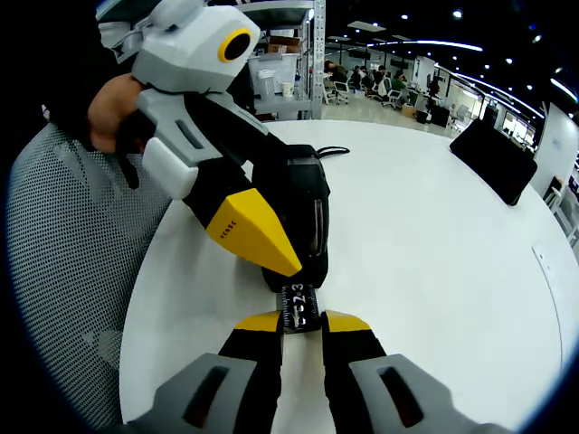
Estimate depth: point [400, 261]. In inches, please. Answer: 5.9 inches.
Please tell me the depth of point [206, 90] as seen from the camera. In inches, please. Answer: 4.5 inches.
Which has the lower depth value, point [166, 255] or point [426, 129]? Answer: Point [166, 255].
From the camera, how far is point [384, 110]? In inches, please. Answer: 135.8 inches.
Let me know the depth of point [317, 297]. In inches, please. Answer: 5.2 inches.
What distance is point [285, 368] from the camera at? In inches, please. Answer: 3.8 inches.
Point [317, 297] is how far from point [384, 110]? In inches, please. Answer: 181.9 inches.
